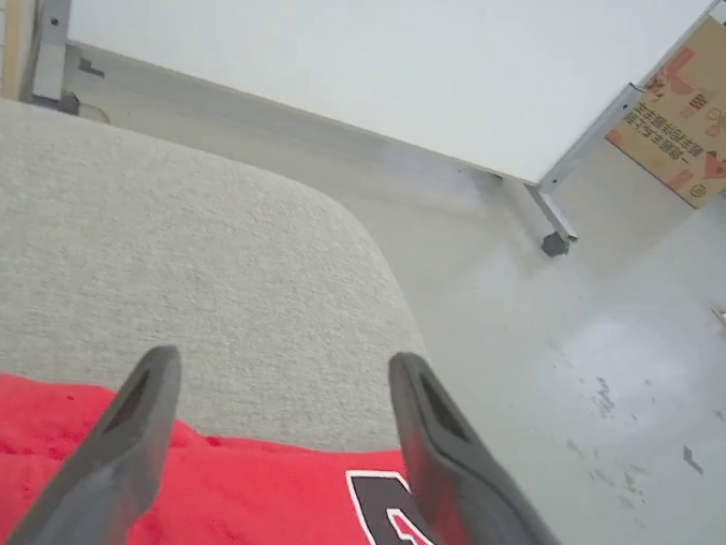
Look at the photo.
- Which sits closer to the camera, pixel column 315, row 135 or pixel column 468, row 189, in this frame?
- Pixel column 315, row 135
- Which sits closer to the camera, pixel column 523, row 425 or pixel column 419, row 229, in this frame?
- Pixel column 523, row 425
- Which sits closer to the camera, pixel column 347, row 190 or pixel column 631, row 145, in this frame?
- Pixel column 347, row 190
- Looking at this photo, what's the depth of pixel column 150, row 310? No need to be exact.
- About 25 cm
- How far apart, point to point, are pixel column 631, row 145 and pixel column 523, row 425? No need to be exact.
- About 170 cm
